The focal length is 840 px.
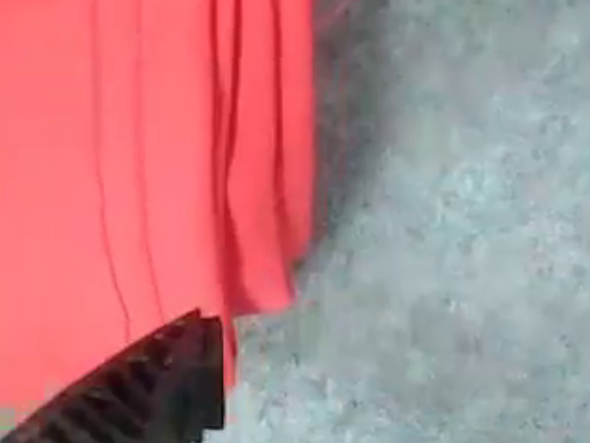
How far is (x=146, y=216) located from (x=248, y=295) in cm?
2.4

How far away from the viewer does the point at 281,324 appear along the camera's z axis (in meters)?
0.17

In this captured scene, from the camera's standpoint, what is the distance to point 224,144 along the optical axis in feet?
0.48

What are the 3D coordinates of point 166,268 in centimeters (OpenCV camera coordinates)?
(-2.4, 0.9, 15.9)

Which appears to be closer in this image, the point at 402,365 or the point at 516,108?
the point at 516,108

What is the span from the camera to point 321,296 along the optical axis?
0.16 m

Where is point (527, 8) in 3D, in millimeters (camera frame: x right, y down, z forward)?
(37, -34, 136)

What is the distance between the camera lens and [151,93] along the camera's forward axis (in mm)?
144

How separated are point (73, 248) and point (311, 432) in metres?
0.07

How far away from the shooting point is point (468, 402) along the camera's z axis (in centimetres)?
17.6

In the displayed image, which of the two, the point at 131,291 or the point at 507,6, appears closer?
the point at 507,6

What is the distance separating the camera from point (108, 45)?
141 mm

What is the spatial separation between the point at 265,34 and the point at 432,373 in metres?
0.08

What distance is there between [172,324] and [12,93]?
0.168 ft

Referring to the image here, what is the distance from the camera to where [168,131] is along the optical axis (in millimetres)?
146

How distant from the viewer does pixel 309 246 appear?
0.16 m

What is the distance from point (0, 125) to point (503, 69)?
87mm

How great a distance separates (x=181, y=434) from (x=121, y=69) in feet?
0.21

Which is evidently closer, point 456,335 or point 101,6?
point 101,6

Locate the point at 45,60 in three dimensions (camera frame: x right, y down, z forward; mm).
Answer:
(-42, -27, 143)

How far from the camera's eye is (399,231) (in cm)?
15.7
